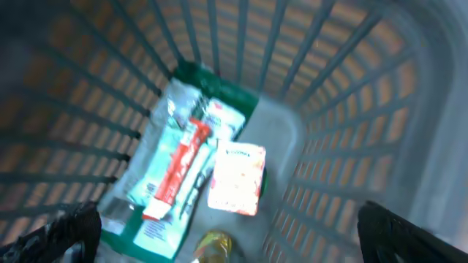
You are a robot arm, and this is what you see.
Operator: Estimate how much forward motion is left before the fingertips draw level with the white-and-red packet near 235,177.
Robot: 130mm
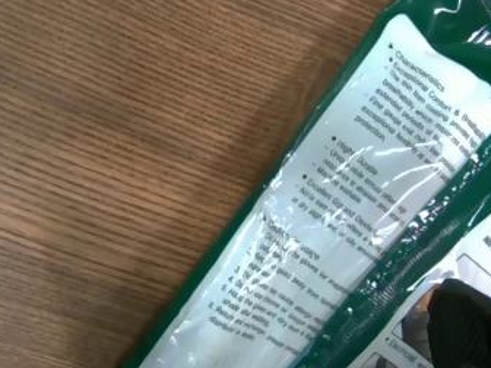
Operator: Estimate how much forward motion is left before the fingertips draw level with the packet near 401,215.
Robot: 59mm
